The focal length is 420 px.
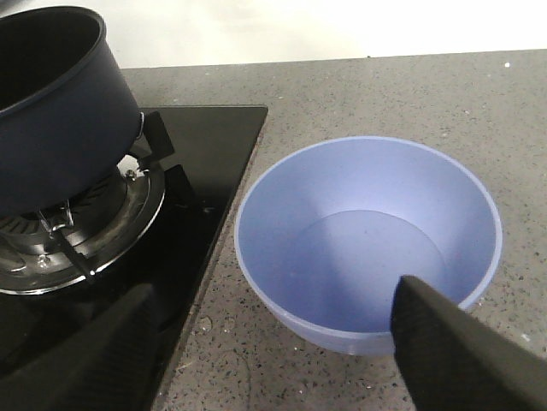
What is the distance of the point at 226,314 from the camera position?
293mm

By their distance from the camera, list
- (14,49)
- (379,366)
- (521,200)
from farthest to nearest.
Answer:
(14,49), (521,200), (379,366)

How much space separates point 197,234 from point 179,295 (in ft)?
0.185

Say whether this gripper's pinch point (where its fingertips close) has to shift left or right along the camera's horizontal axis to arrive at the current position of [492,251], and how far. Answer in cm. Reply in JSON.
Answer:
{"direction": "right", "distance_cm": 10.9}

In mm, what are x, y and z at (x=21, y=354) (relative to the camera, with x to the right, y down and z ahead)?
(-175, 108, 289)

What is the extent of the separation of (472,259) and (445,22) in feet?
1.103

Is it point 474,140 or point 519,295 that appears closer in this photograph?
point 519,295

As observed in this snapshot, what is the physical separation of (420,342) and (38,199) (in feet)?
0.878

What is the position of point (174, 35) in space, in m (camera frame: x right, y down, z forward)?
(-0.130, -0.205, 0.538)

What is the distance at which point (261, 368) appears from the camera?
263mm

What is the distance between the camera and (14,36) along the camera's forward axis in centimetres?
34.9

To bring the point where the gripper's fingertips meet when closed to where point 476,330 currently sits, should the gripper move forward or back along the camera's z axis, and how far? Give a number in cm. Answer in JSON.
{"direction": "back", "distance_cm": 3.3}

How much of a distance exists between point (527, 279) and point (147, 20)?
496 millimetres

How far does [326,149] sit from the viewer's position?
0.292m

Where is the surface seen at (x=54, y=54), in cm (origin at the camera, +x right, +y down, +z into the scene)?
(-18.9, -12.0, 35.8)

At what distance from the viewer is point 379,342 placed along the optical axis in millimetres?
193

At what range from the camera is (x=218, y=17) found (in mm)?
511

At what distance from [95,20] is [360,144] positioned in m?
0.221

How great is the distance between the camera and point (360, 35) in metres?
0.498

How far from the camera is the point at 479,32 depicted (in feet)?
1.545

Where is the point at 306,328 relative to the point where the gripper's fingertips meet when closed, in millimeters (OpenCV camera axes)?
(13, 30, 82)

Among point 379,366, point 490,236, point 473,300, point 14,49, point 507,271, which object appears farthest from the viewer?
point 14,49

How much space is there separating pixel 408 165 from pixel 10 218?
31.3cm

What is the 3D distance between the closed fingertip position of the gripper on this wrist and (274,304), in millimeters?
95

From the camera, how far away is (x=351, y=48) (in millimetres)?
509

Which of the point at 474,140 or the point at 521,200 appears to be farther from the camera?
the point at 474,140

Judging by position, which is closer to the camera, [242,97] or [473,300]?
[473,300]
